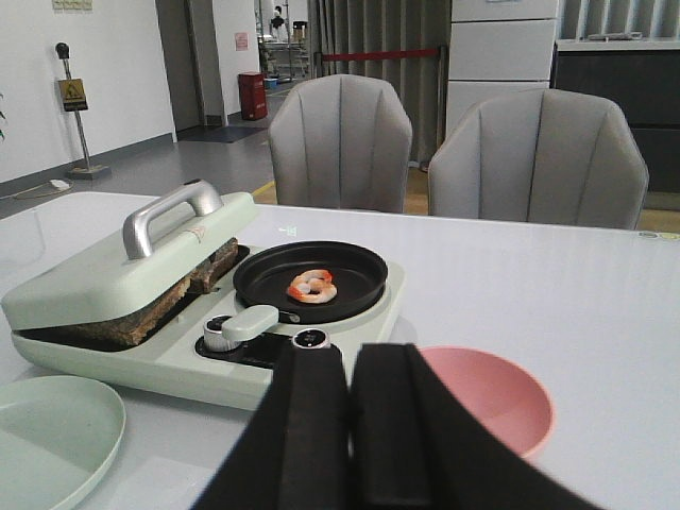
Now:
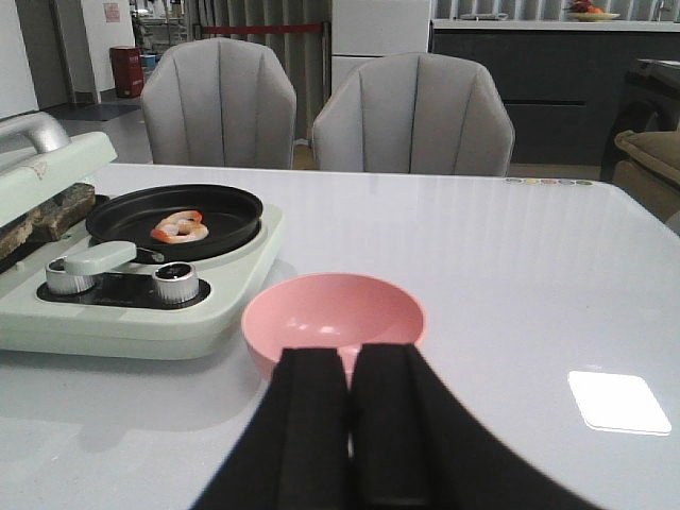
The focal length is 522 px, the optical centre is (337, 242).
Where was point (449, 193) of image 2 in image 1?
[575, 248]
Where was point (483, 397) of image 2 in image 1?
[610, 494]
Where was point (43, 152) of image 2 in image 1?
[201, 215]
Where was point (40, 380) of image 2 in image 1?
[194, 424]
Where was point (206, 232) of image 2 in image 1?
[335, 291]
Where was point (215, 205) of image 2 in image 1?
[342, 262]
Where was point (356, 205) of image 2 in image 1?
[474, 258]
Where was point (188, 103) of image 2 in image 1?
[310, 137]
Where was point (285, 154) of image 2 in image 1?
[399, 185]
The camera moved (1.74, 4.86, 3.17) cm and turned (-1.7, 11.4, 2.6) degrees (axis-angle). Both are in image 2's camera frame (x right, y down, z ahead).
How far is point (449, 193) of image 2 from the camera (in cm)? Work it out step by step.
In image 1: (575, 248)
Lens distortion: small
With the camera's turn undone = (575, 248) rotated by (1.7, -11.4, -2.6) degrees = (458, 225)
Shift in y = 225 − 193 = 32 px
Pixels from centre = 225 − 242 = -17 px
Depth = (focal length × move down − pixels from centre × move ahead) / shift = (522 × 4.86 − (-17) × 3.17) / 32 = (2536.92 − (-53.89)) / 32 = 2590.81 / 32 = 81.0 cm
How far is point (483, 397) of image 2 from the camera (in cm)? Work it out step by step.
In image 1: (610, 494)
Lens distortion: small
With the camera's turn undone = (610, 494) rotated by (1.7, -11.4, -2.6) degrees = (496, 447)
Shift in y = 447 − 397 = 50 px
Pixels from centre = 447 − 242 = 205 px
Depth = (focal length × move down − pixels from centre × move ahead) / shift = (522 × 4.86 − 205 × 3.17) / 50 = (2536.92 − 649.85) / 50 = 1887.07 / 50 = 37.7 cm
